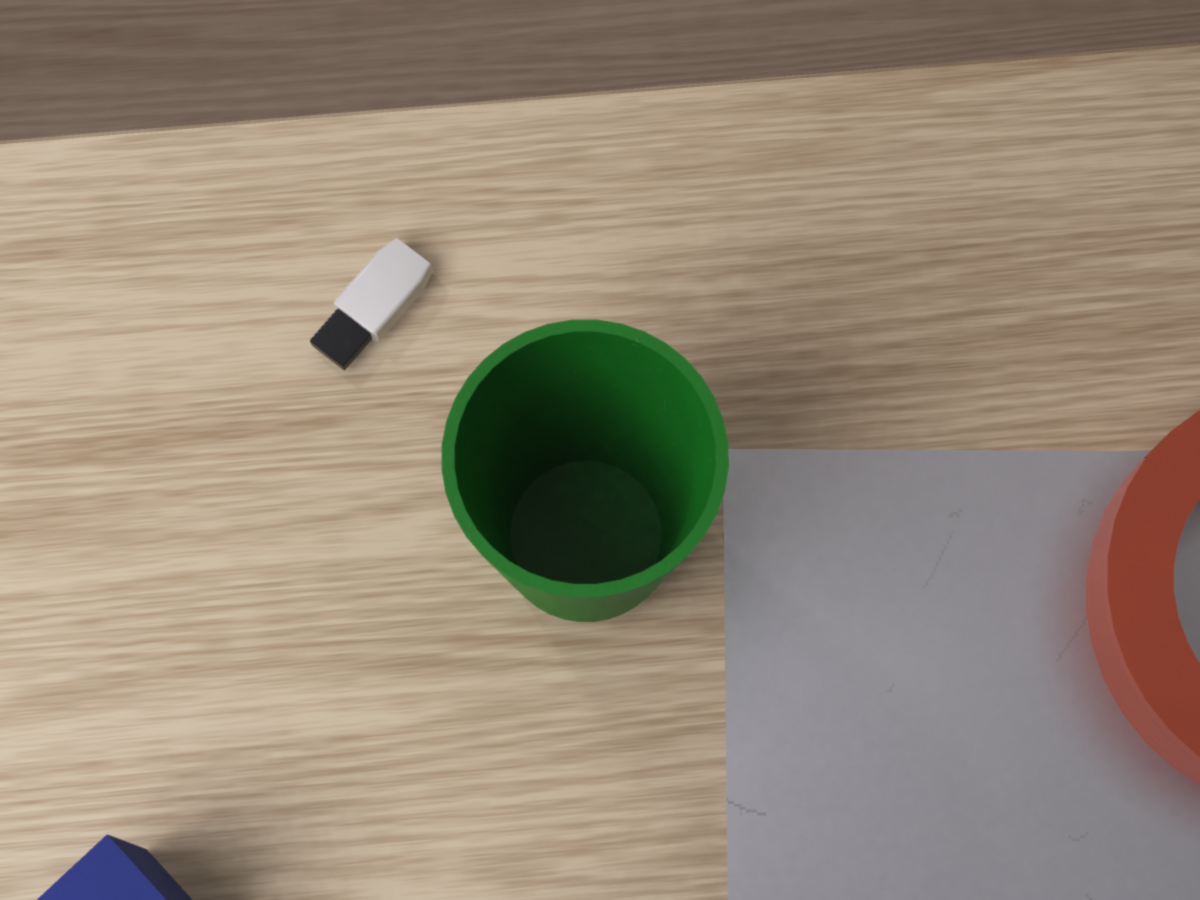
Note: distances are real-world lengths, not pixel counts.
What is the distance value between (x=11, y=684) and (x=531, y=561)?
0.140 m

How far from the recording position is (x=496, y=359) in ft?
1.589

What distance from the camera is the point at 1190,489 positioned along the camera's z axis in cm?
53.9

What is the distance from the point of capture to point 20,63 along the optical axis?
1.523 meters

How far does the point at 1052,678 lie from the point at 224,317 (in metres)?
0.244

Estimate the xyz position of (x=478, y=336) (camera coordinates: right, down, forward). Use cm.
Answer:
(-3.3, -3.1, 57.5)

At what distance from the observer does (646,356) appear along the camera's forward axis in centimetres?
49.0

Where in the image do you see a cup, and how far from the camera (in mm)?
[585,464], 561 mm

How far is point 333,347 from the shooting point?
0.567m

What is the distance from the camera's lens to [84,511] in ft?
1.842

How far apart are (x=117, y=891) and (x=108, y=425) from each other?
0.446 ft

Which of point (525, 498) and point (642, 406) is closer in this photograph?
point (642, 406)

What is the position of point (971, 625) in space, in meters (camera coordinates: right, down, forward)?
(0.098, 0.046, 0.554)

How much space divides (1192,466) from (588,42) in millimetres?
1046

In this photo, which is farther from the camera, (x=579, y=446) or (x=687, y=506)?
(x=579, y=446)

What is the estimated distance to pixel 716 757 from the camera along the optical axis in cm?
54.5

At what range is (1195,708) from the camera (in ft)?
1.719

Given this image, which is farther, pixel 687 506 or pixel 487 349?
pixel 487 349
